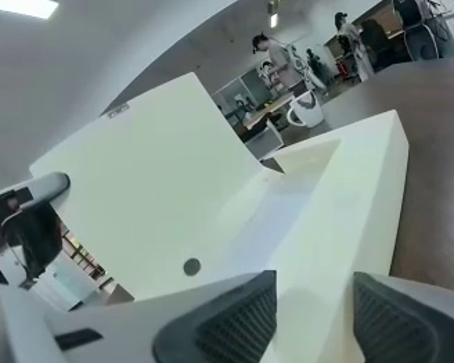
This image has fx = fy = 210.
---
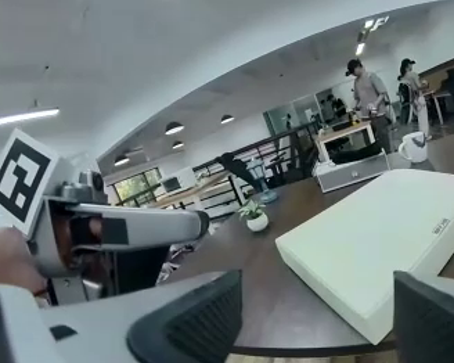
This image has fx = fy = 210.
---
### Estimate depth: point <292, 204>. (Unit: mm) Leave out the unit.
700

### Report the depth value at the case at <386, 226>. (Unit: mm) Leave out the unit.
237

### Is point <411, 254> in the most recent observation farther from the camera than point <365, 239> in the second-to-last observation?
Yes.

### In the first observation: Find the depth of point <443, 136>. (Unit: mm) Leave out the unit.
153

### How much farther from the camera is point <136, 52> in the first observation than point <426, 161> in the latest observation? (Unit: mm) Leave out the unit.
2184

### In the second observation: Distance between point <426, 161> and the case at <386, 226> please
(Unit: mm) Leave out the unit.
461

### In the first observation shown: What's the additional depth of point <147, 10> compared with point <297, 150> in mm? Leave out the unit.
2136

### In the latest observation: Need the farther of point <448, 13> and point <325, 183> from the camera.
point <448, 13>

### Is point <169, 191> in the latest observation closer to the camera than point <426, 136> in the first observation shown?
No.

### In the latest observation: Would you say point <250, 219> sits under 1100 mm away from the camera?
Yes.

